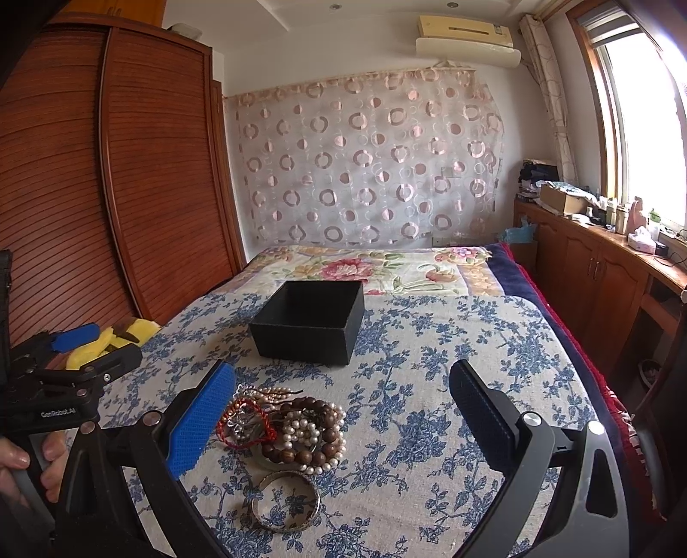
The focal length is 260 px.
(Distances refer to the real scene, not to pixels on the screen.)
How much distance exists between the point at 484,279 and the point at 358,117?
1.592 m

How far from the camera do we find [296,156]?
2.026 m

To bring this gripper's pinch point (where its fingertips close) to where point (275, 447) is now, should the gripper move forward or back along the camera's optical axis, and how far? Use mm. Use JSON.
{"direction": "forward", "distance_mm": 74}

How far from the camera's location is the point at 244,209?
7.603 ft

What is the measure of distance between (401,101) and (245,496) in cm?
231.6

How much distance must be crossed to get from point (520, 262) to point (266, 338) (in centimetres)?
185.1

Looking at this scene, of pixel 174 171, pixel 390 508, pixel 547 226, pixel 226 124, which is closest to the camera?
pixel 390 508

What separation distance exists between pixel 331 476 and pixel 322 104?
232.6 cm

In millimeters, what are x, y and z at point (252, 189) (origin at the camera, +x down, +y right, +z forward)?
(-915, -824, 2217)

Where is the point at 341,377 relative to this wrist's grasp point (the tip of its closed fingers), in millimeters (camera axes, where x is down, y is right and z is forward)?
(68, -2, 172)

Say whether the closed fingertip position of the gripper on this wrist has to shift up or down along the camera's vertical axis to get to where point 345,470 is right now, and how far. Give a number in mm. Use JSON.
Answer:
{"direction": "down", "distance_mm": 122}

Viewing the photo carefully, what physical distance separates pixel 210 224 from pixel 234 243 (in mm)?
230

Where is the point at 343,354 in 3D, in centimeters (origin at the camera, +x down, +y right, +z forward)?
(7.7, 0.2, 30.9)

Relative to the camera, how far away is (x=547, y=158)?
1573mm

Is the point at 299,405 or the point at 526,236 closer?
the point at 299,405

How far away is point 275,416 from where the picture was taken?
24.0 centimetres

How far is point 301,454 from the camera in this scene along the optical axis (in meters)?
0.190

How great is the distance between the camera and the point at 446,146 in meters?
1.765

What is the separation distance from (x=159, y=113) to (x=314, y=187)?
148.9 cm

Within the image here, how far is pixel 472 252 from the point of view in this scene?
4.488ft

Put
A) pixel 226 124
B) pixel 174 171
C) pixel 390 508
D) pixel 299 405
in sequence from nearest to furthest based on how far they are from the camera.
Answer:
pixel 390 508 → pixel 299 405 → pixel 174 171 → pixel 226 124

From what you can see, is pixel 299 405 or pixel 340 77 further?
pixel 340 77

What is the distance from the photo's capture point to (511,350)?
0.958ft

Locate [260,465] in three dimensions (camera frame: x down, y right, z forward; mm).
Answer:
(165, -76, 199)

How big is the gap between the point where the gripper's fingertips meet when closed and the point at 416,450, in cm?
14.7

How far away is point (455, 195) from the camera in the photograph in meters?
1.928

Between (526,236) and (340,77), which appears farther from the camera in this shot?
(340,77)
